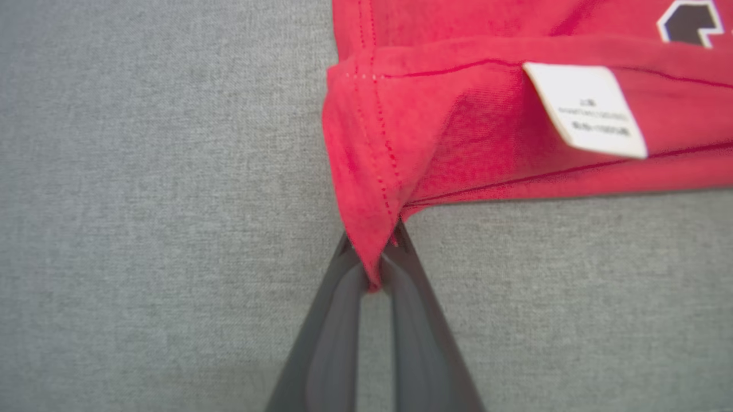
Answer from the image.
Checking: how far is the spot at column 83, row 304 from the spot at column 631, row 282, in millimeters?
212mm or so.

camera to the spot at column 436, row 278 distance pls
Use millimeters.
About 101mm from the camera.

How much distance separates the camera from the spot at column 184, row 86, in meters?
About 0.118m.

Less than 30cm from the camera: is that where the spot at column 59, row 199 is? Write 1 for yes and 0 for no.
1

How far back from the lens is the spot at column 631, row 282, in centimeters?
Maybe 9.6cm.

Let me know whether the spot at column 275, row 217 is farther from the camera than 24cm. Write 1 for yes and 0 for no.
0

